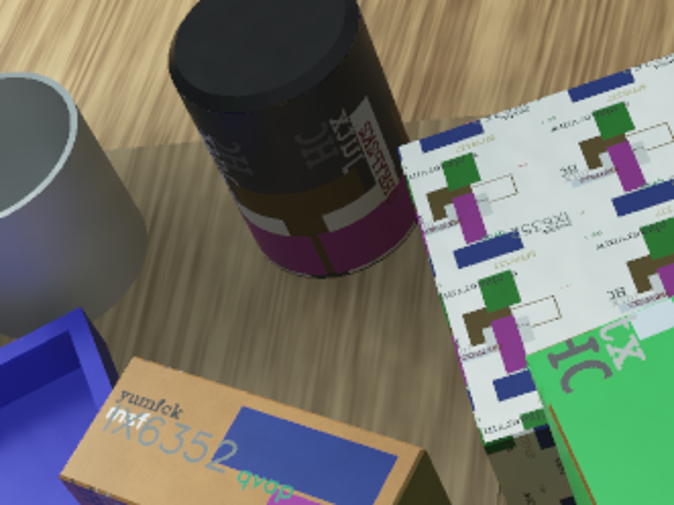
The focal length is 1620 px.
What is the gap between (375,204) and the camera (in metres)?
0.626

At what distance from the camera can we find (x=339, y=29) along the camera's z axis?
0.579 m

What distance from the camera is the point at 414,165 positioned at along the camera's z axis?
0.546 meters

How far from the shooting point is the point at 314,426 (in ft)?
1.322

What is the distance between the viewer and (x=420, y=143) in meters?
0.551

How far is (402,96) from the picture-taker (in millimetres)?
707

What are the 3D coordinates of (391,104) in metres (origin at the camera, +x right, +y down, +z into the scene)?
(0.021, -0.056, 0.621)

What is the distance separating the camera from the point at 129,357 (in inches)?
25.97

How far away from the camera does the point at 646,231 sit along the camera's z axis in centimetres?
50.3

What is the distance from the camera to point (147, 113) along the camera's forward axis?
747 mm

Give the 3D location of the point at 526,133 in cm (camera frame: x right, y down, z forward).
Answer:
(6.3, -3.9, 54.0)
